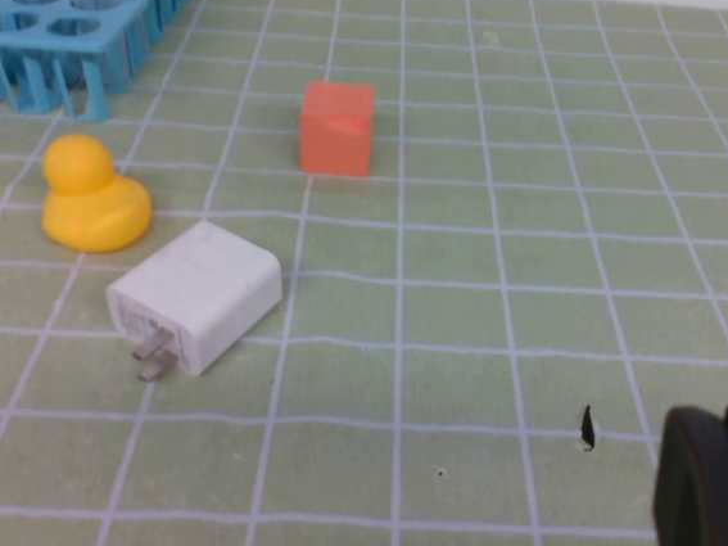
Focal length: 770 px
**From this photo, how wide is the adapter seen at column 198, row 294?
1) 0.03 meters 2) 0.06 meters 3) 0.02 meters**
2) 0.06 meters

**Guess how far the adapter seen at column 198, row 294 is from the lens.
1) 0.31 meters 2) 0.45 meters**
1) 0.31 meters

